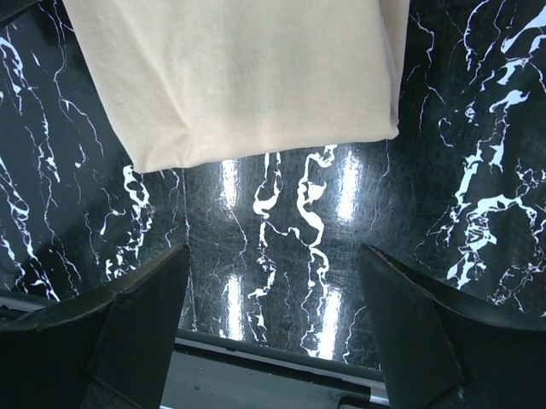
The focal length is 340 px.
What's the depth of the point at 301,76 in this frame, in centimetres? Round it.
approximately 21 centimetres
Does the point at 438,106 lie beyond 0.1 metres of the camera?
yes
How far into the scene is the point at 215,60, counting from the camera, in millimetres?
approximately 218 millimetres
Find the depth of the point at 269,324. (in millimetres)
approximately 364 millimetres
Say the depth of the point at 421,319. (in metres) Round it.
approximately 0.09 metres
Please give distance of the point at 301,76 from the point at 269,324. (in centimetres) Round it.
approximately 26 centimetres
